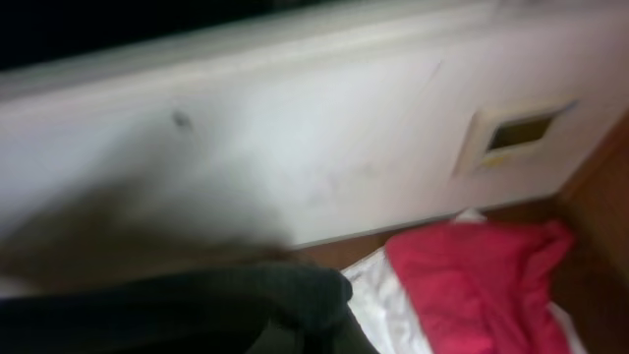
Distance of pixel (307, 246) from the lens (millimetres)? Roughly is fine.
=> 612
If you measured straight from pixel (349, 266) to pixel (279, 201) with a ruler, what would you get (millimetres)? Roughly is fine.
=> 191
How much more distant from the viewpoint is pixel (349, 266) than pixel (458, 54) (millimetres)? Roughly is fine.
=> 236
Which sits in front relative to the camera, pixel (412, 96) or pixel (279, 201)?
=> pixel (412, 96)
